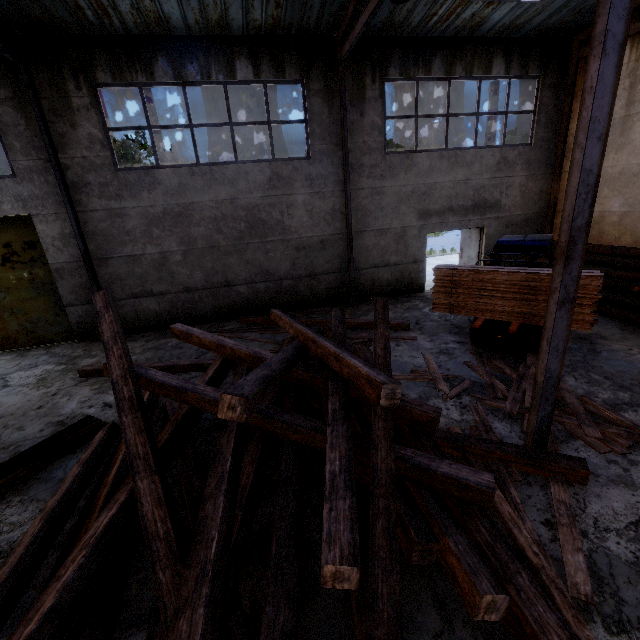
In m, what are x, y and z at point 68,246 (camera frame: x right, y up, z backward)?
(-7.28, 2.13, -9.27)

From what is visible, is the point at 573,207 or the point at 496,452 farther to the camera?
the point at 496,452

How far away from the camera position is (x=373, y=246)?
36.8 feet

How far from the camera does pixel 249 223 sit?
33.2ft

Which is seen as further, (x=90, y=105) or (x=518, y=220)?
(x=518, y=220)

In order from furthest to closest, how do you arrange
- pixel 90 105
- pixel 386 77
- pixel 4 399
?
1. pixel 386 77
2. pixel 90 105
3. pixel 4 399

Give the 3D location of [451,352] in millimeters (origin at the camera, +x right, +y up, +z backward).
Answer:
(3063, -757, -7453)

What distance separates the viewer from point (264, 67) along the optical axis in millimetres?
8914

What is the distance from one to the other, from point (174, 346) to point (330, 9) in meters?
9.67

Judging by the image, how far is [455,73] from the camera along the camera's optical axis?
10.0 metres

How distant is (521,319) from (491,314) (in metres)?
0.51

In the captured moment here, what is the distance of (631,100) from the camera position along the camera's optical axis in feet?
30.6

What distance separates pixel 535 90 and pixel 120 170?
1348 cm

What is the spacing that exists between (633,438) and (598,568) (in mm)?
2322

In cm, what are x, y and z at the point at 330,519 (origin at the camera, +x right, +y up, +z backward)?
(8, -148, -237)

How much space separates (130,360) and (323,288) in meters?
7.44

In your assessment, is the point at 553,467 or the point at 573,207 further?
the point at 553,467

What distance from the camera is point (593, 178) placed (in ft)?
10.3

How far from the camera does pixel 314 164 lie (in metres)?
9.98

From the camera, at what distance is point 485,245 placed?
479 inches

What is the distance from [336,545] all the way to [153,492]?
2040 mm

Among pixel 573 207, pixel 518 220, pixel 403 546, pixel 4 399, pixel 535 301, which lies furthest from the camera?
pixel 518 220

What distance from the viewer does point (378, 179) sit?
1054cm
